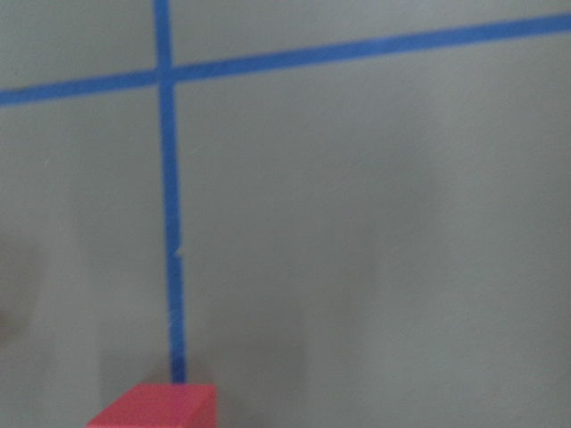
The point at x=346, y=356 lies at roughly 24 centimetres from the camera.
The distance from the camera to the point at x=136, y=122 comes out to 26 centimetres.
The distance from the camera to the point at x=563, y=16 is 23 centimetres.
